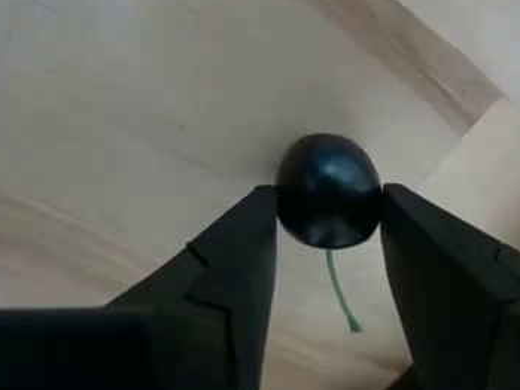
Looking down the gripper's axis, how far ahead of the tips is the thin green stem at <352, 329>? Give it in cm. ~2.2 centimeters
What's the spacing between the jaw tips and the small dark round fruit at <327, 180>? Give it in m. ~0.010 meters
